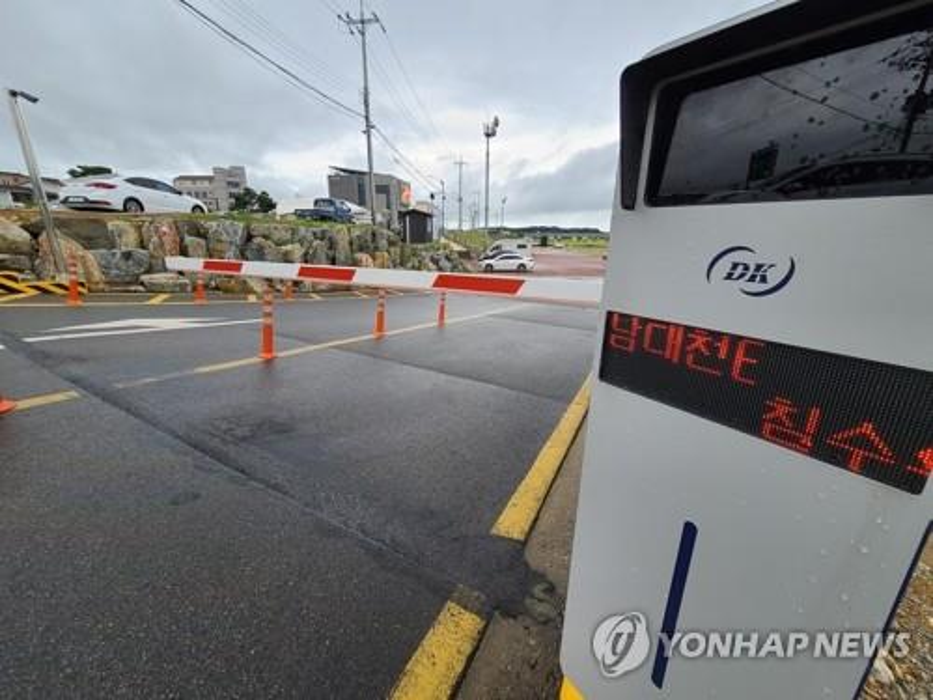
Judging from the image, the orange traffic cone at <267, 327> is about 0.76 m long.
